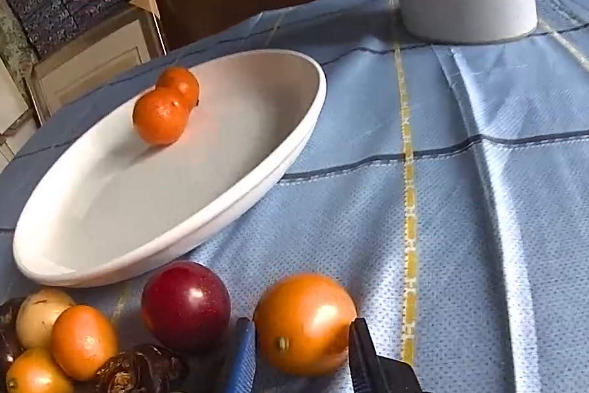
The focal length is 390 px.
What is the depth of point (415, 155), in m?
0.21
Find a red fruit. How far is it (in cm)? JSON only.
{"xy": [186, 304], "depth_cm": 14.8}
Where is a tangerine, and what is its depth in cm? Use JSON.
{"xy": [161, 112], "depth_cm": 28.1}
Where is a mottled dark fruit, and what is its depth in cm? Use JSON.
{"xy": [140, 375], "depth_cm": 14.0}
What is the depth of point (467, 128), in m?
0.21
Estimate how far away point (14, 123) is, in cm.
117.3
